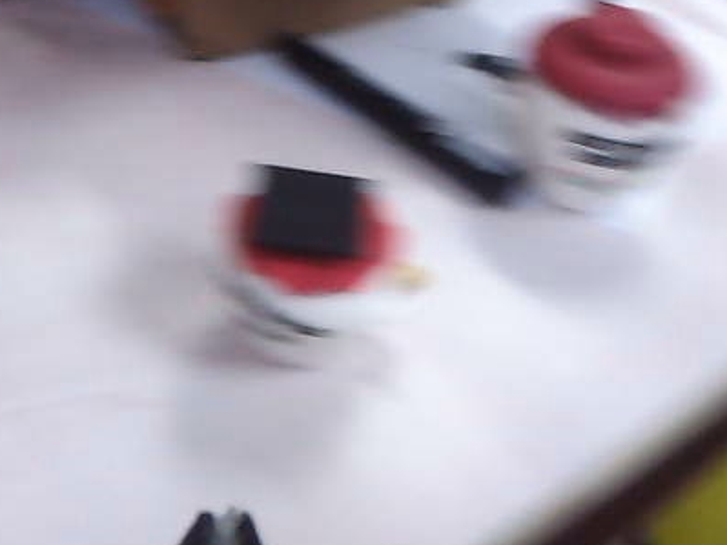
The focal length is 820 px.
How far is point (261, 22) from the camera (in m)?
0.396
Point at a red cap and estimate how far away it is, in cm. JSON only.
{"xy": [607, 61], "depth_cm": 28.8}
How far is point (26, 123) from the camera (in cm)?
34.6
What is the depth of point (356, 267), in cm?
22.3
